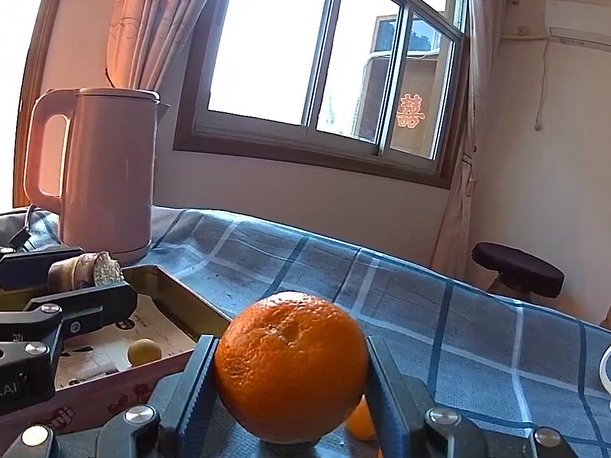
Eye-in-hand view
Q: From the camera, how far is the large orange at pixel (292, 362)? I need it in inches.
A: 3.6 in
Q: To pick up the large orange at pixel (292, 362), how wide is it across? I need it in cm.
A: 4.4 cm
